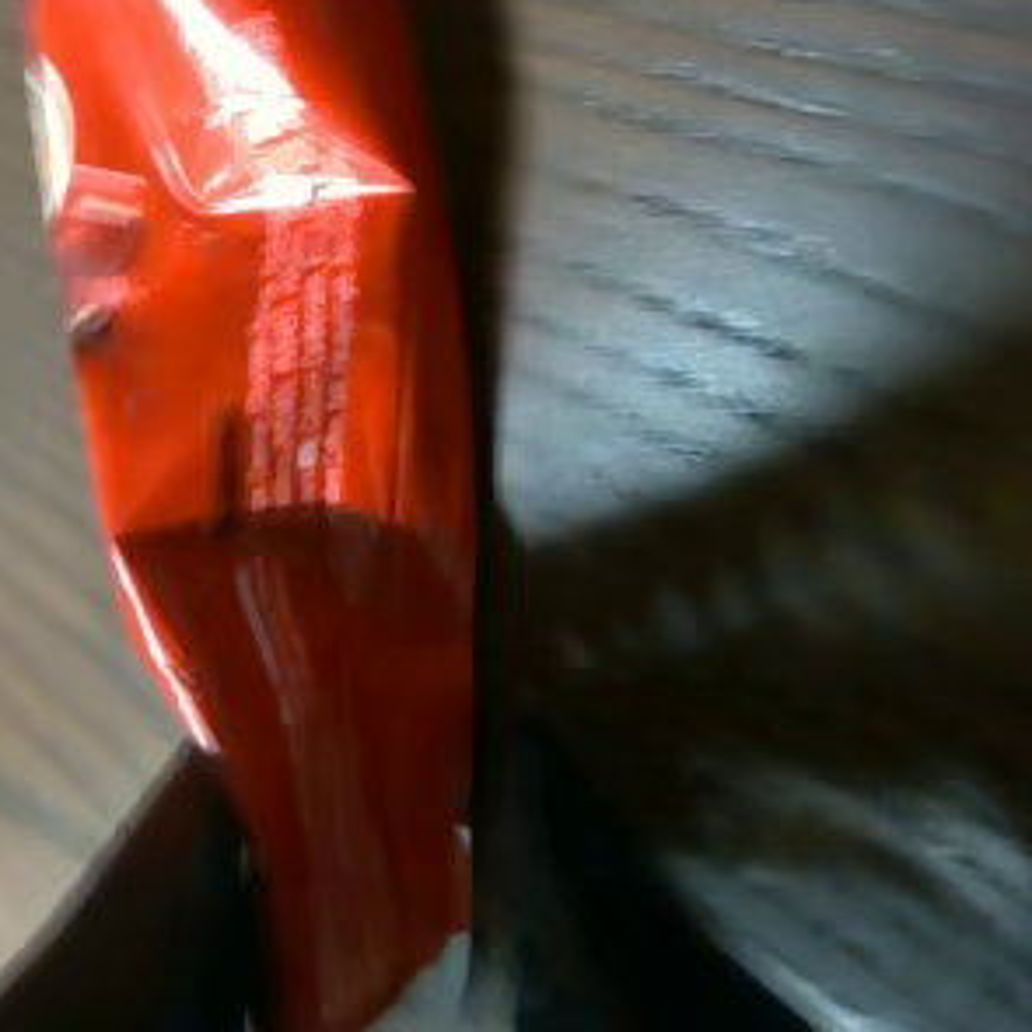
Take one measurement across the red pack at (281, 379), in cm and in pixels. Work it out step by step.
Actual size ≈ 2.9 cm
Opposite edges: (84, 414), (460, 348)
Size in the image = √((460 - 84)² + (414 - 348)²) = 382 px
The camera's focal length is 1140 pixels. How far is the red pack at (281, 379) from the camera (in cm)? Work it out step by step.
Depth = focal length · actual size / size in the image = 1140 · 2.9 / 382 = 8.7 cm
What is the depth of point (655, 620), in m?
0.084
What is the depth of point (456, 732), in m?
0.090
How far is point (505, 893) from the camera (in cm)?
8.5
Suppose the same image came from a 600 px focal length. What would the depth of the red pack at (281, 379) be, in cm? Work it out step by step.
Depth = focal length · actual size / size in the image = 600 · 2.9 / 382 = 4.6 cm
